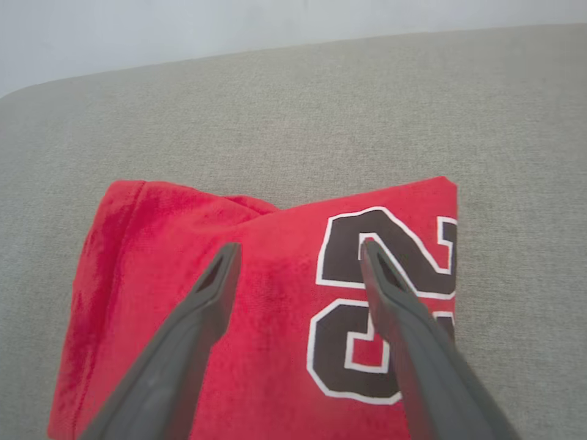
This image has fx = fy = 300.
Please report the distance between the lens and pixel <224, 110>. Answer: The depth is 31.7 centimeters.
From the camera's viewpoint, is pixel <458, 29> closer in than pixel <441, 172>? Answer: no
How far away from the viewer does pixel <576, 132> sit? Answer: Maybe 21.4 centimeters.
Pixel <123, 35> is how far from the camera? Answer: The depth is 60.2 centimeters.
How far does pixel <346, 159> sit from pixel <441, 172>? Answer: Roughly 7.3 centimeters.
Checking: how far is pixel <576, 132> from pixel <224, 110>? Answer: The distance is about 30.7 centimeters.
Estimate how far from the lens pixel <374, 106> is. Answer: Depth: 27.5 centimeters.
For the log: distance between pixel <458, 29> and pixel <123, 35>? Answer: It comes to 60.3 centimeters.
